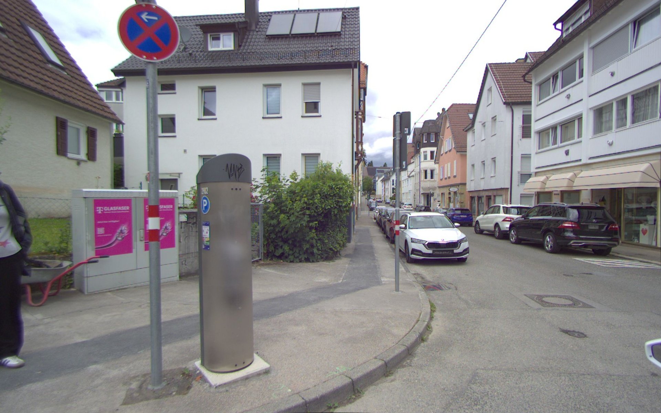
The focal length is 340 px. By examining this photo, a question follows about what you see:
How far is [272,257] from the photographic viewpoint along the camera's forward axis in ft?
30.4

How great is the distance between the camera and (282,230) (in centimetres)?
920

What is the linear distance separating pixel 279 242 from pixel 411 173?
69.3m

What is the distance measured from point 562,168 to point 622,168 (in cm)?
514

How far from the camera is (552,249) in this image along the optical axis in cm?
1205

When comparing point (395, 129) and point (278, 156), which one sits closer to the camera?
point (395, 129)

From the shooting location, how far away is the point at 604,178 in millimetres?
13682

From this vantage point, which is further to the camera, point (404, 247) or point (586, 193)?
point (586, 193)

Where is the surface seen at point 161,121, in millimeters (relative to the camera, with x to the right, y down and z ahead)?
(-8576, -4185, 16921)

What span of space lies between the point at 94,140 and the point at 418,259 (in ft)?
39.3

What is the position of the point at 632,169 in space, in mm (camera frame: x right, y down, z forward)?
(10906, -1383, 12343)

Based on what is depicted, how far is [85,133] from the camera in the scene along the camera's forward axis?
11.7 m

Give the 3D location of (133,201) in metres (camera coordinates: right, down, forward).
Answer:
(-3.18, -0.11, 5.40)

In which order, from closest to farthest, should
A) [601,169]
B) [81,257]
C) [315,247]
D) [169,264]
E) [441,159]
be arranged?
[81,257] < [169,264] < [315,247] < [601,169] < [441,159]

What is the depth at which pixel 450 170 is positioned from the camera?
4085 cm

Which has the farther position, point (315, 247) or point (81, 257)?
point (315, 247)

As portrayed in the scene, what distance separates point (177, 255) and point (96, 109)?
885 cm

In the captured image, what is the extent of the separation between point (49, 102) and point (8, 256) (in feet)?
32.8

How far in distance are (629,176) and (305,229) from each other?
12.1 meters

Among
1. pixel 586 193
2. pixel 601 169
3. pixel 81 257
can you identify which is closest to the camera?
pixel 81 257

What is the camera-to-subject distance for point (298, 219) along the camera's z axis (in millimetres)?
8999

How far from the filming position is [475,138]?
31599 millimetres

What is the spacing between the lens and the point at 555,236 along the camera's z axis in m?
11.8
